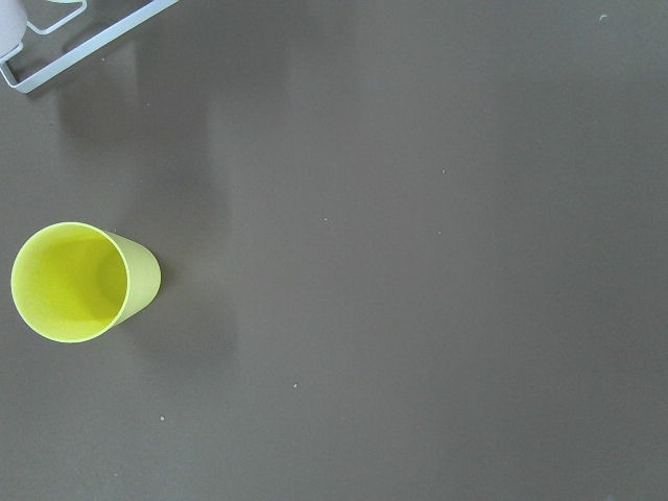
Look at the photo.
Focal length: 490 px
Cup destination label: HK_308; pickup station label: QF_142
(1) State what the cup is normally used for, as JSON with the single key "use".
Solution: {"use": "holding drinks"}
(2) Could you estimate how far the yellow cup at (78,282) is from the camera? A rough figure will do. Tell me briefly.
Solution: From where the picture was taken, the yellow cup at (78,282) is about 367mm away.
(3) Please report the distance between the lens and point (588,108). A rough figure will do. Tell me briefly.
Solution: Point (588,108) sits 384mm from the camera.
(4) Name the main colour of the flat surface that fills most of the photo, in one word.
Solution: Grey
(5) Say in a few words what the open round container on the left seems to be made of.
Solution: Smooth, probably plastic
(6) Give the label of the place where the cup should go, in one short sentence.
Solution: The cup should go to HK_308.
